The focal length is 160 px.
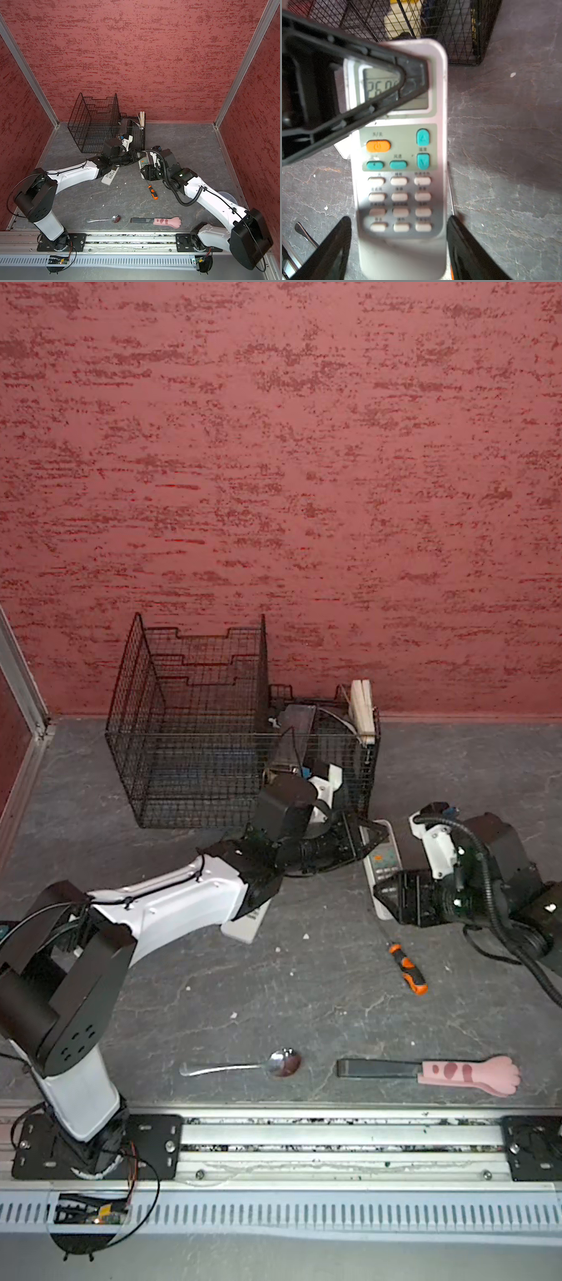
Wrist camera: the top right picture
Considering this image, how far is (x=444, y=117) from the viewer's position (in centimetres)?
8.8

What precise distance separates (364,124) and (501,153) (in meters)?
0.21

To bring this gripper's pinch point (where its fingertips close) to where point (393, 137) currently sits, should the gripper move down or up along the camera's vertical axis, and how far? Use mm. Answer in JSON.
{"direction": "up", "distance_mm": 50}

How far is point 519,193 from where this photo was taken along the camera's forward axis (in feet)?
0.71

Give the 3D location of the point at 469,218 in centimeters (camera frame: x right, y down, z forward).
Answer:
(6.1, 9.9, 22.7)

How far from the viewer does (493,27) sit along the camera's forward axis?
0.892ft

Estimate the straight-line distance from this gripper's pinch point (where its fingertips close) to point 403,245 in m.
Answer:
0.01

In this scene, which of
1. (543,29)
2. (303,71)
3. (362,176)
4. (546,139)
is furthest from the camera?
(543,29)

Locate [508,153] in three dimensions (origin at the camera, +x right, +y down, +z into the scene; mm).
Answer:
(111, 16, 231)

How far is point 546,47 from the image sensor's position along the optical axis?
0.24 metres

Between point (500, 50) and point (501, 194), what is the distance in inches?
7.83

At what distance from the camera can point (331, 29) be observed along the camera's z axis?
63 mm

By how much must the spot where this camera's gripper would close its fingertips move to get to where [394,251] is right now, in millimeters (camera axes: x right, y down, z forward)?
(-1, 16, 2)

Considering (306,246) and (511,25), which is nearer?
(511,25)

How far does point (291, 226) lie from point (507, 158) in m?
0.45

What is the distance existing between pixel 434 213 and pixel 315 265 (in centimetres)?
6.3

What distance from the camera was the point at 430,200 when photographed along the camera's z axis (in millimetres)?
95

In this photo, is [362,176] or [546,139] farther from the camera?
[546,139]

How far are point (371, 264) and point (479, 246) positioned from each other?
66 millimetres

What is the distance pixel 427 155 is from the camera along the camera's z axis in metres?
0.09

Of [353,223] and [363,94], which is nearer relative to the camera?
[363,94]

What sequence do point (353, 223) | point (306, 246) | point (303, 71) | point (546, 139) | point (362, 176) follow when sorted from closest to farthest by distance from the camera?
1. point (303, 71)
2. point (362, 176)
3. point (546, 139)
4. point (353, 223)
5. point (306, 246)

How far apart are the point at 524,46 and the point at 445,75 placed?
23.6 cm

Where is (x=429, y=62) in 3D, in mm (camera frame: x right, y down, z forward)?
(3, -38, 82)

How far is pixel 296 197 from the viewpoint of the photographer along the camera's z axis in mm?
335

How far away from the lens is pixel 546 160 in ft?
0.71

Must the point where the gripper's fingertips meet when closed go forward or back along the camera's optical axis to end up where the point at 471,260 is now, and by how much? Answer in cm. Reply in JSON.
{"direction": "back", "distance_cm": 2.5}
